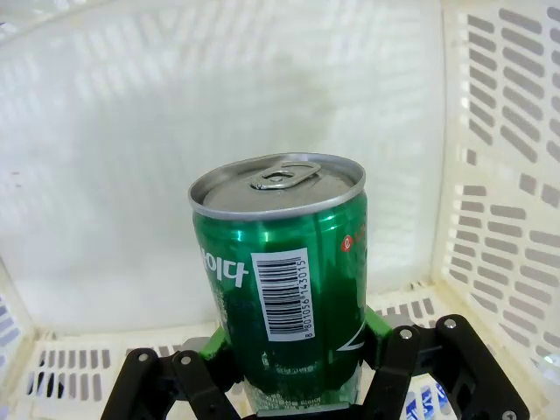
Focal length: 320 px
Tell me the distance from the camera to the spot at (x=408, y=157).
8.1 inches.
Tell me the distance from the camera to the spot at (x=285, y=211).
3.3 inches.
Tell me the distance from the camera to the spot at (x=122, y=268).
8.1 inches.
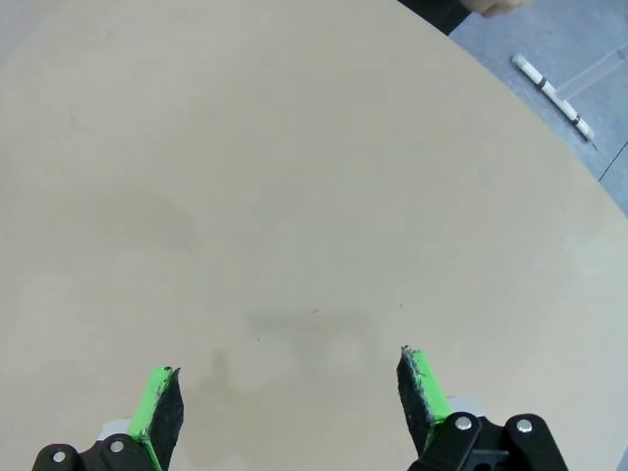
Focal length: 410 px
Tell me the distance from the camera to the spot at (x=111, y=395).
9.0 inches.
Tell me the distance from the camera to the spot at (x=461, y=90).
12.6 inches.
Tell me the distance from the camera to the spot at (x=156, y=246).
9.9 inches.
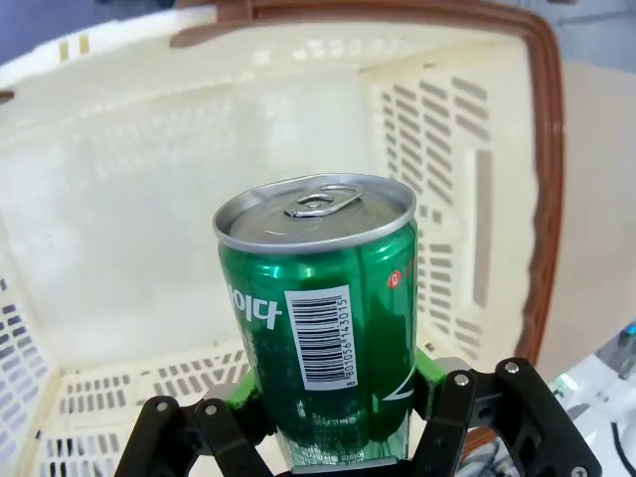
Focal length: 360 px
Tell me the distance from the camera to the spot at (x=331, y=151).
12.3 inches.
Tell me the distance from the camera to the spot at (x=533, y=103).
5.3 inches.
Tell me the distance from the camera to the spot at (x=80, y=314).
11.4 inches.
